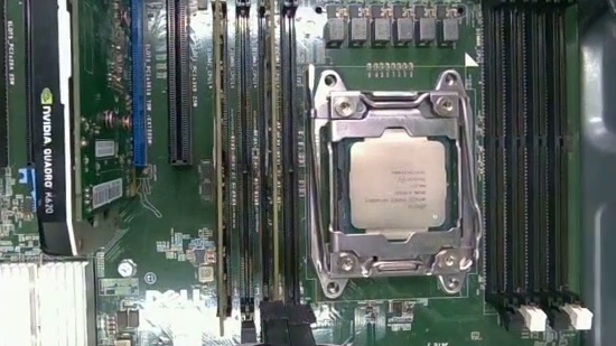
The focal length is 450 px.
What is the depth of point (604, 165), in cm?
19.7
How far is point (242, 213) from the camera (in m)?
0.198
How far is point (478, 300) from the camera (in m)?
0.206
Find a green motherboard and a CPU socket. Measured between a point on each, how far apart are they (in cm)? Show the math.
Green motherboard: at (193, 85), depth ~ 19.9 cm
CPU socket: at (394, 211), depth ~ 19.7 cm
Offset across the image ~ 10.6 cm
Depth offset = 19.9 - 19.7 = 0.2 cm
Straight-line distance = sqrt(offset across the image**2 + depth offset**2) = sqrt(10.6**2 + 0.2**2) = 10.6 cm
